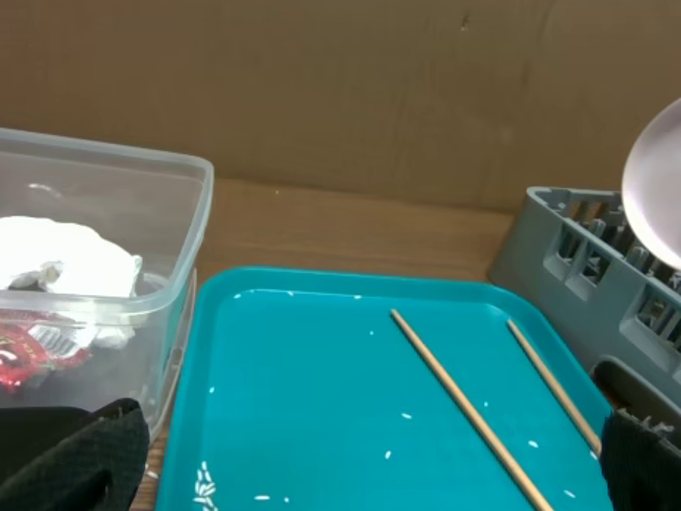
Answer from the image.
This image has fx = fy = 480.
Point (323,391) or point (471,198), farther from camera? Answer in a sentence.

Seen from the camera, of point (323,391) and point (471,198) the further one is point (471,198).

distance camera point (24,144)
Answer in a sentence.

The depth of point (24,144) is 34.0 centimeters.

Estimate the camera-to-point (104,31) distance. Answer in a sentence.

The estimated depth of point (104,31) from the camera is 51.3 centimeters.

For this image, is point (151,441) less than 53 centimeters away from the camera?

yes

